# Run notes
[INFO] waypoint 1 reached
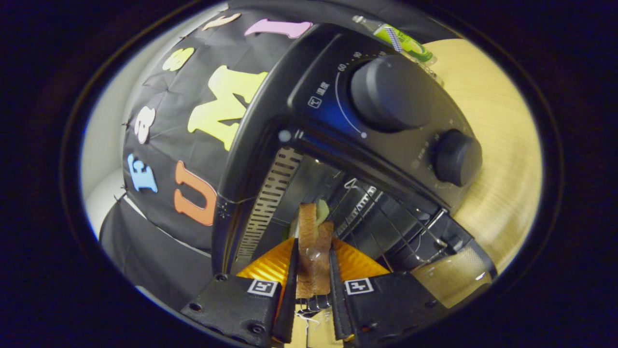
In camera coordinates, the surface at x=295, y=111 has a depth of 6.6 cm.
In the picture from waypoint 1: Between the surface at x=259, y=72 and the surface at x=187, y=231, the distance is 95.0 cm.
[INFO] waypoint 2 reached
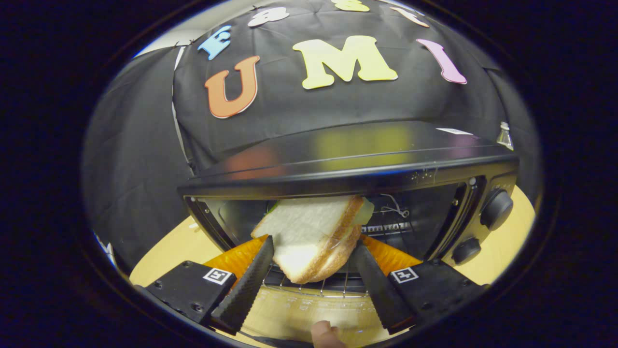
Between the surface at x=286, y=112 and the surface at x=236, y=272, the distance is 54.2 cm.
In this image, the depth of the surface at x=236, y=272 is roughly 7.3 cm.
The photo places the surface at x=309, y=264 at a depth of 10.5 cm.
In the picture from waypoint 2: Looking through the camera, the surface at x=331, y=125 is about 48.1 cm away.
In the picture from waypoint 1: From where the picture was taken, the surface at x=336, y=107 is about 6.7 cm away.
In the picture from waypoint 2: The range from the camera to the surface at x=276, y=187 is 8.7 cm.
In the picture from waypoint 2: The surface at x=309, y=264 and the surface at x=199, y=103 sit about 88.1 cm from each other.
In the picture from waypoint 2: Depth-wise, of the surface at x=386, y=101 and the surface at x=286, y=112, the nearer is the surface at x=386, y=101.
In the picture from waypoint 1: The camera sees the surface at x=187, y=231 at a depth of 58.8 cm.
